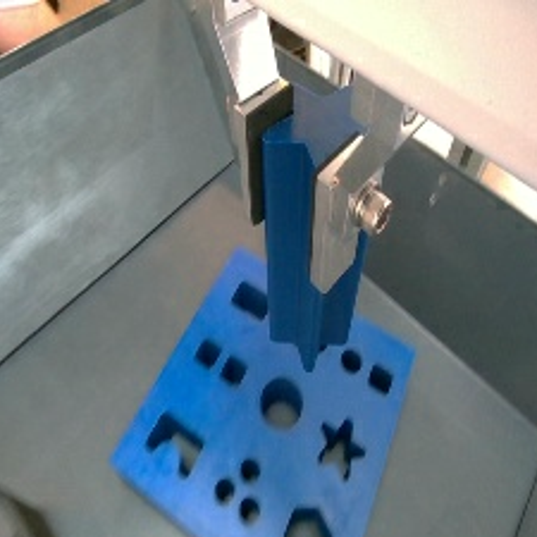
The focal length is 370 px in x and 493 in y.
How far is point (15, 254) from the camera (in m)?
0.444
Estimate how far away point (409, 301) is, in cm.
47.2
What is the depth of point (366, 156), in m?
0.107
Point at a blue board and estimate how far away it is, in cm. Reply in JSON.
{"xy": [275, 468], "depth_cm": 34.7}
